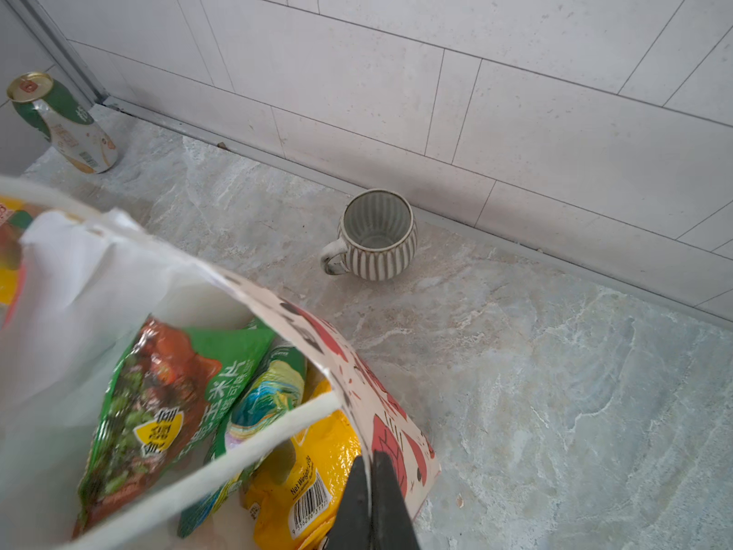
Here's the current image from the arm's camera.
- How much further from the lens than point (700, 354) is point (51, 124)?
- ~2.6 inches
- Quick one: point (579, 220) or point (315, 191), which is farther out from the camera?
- point (315, 191)
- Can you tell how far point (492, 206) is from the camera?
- ~17.1 inches
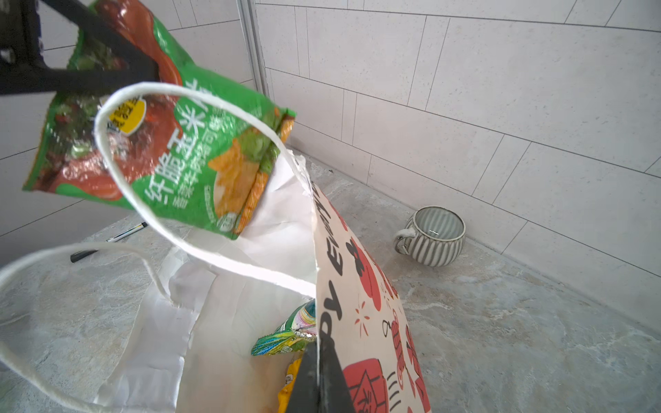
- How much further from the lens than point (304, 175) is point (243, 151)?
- ~1.3 inches
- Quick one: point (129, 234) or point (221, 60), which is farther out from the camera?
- point (221, 60)
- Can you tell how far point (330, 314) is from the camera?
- ~3.6 inches
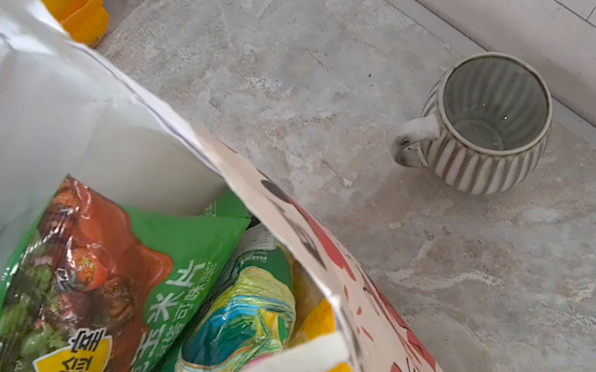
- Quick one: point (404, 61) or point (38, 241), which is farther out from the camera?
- point (404, 61)
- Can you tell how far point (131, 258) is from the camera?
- ~9.0 inches
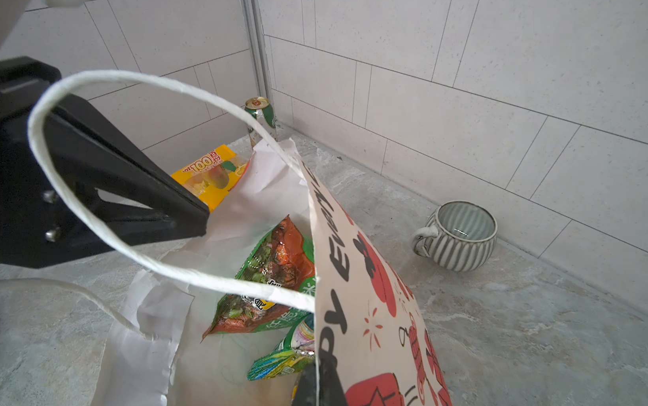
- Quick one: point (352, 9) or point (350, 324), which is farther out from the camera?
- point (352, 9)
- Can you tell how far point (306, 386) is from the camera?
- ~3.0 inches
